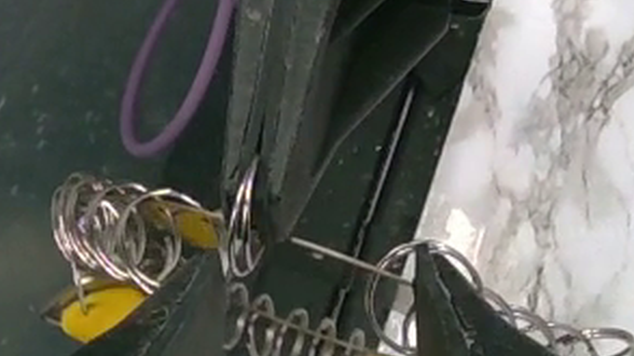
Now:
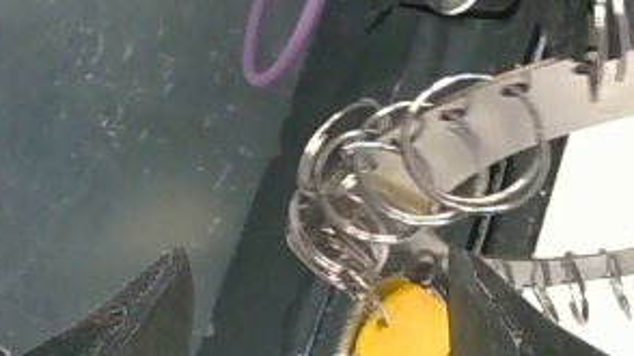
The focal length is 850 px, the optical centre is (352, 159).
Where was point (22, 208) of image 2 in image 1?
out of view
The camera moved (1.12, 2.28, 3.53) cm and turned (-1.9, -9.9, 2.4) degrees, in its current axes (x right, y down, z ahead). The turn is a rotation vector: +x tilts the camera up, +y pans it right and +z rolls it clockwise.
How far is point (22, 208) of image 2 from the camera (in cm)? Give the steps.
Match in image 1: out of view, so can't triangulate
Depth ≈ 53.3 cm
